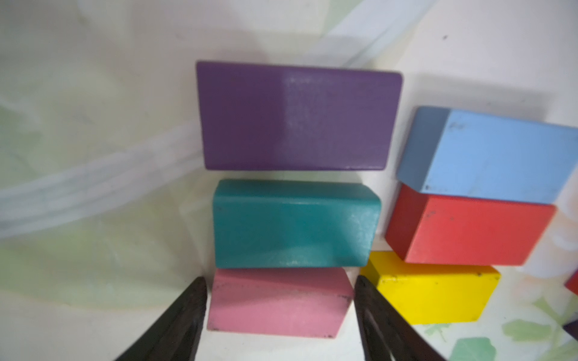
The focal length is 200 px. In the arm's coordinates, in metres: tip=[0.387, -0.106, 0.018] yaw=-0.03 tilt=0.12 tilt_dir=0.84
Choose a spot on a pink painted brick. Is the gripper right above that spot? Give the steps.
Pink painted brick: pixel (275, 308)
Where the gripper would land: (283, 289)
Gap right in the picture ≈ -0.004 m
Gap up in the picture ≈ 0.002 m
Picture right, in the arm's axes = (cos(yaw), sin(yaw)) = (cos(-0.03), sin(-0.03)) = (1.000, -0.030)
Picture up, in the arm's axes = (-sin(yaw), cos(yaw)) = (0.030, 1.000)
Move = gap right × picture right + gap up × picture up = -0.004 × (1.000, -0.030) + 0.002 × (0.030, 1.000) = (-0.004, 0.002) m
Goal = tip + move = (0.387, -0.106) + (-0.004, 0.002) = (0.383, -0.104) m
Length of the move = √((-0.004)² + 0.002²) = 0.004 m
Lined up (within 0.02 m)? 0.004 < 0.02, so yes
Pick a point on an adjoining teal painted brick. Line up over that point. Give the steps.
Adjoining teal painted brick: pixel (293, 225)
Where the gripper would land: (283, 289)
Gap right in the picture ≈ 0.003 m
Gap up in the picture ≈ 0.039 m
Picture right, in the arm's axes = (cos(yaw), sin(yaw)) = (cos(-0.03), sin(-0.03)) = (1.000, -0.030)
Picture up, in the arm's axes = (-sin(yaw), cos(yaw)) = (0.030, 1.000)
Move = gap right × picture right + gap up × picture up = 0.003 × (1.000, -0.030) + 0.039 × (0.030, 1.000) = (0.004, 0.039) m
Goal = tip + move = (0.387, -0.106) + (0.004, 0.039) = (0.391, -0.067) m
Length of the move = √(0.004² + 0.039²) = 0.039 m
Lined up before moving (within 0.02 m)? 0.039 ≥ 0.02, so no
